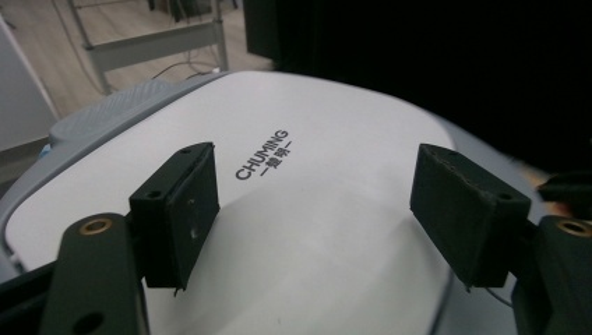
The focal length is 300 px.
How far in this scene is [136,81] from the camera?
6.544ft

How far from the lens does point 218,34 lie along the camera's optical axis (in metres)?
1.850

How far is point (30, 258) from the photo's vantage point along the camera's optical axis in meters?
0.094

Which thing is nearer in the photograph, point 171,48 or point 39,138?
point 39,138

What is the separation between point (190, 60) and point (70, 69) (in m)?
0.844

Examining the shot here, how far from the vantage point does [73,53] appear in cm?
235.0

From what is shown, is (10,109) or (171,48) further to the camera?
(171,48)

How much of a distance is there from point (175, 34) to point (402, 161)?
1.893 metres

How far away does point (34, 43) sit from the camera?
2495mm

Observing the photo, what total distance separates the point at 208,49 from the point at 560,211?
2.409m

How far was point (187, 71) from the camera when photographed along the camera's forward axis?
2099 mm

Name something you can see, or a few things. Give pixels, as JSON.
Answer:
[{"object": "lid", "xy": [314, 210]}, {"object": "printed word CHUMING", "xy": [261, 152]}]

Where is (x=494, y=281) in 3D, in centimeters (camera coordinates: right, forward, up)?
(5.0, 7.6, -2.9)

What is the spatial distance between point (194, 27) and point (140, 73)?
1.973 ft

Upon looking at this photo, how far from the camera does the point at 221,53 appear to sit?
194.2cm

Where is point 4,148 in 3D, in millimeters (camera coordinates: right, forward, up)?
(-1318, 1363, 87)

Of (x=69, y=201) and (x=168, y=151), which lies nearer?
(x=69, y=201)

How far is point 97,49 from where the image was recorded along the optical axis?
58.82 inches
